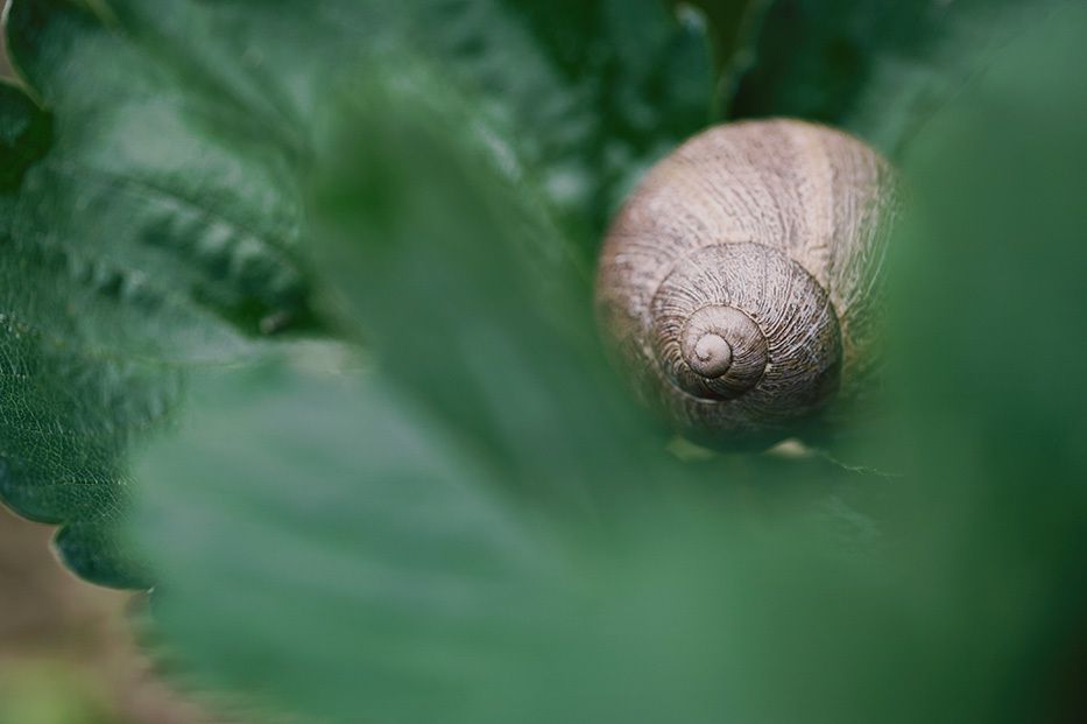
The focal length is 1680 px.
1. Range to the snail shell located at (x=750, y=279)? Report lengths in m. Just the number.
0.140
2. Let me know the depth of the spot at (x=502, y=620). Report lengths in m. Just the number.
0.075
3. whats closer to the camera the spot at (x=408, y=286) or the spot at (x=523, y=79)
spot at (x=408, y=286)
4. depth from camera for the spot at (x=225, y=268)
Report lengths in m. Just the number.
0.166
